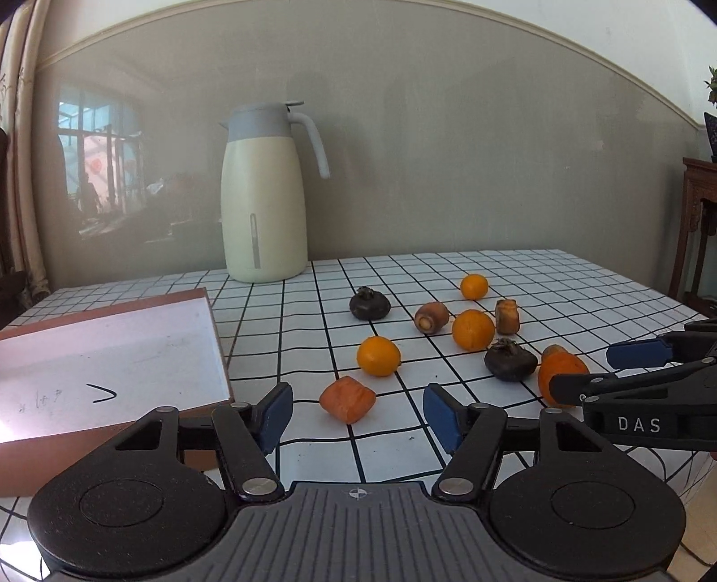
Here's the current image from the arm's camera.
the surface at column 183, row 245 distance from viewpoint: 56.5 centimetres
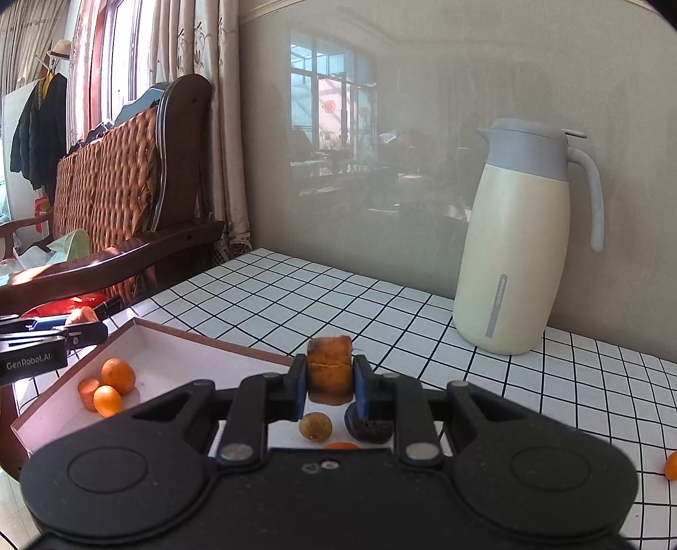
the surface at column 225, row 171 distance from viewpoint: 62.9 centimetres
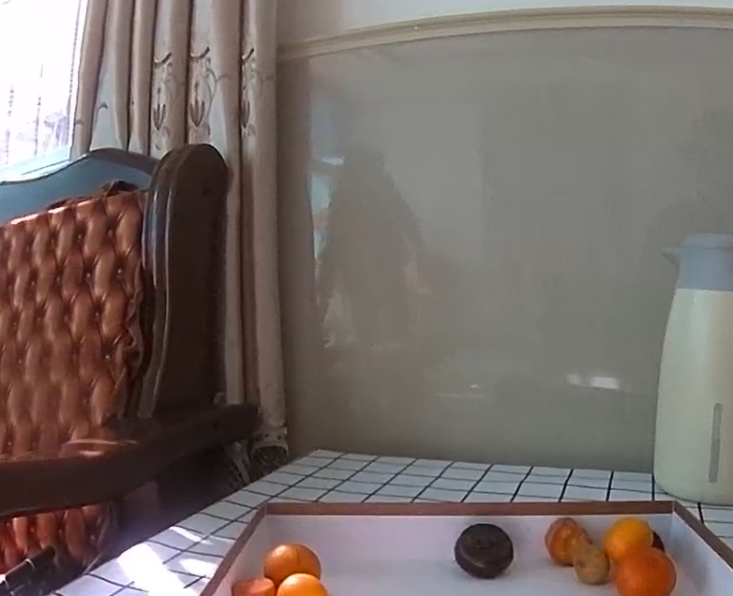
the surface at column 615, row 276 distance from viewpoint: 78.3 centimetres
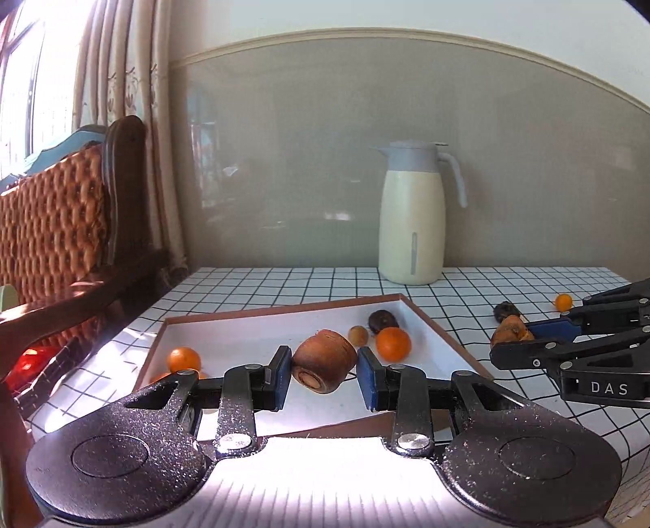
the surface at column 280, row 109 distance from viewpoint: 60.1 centimetres
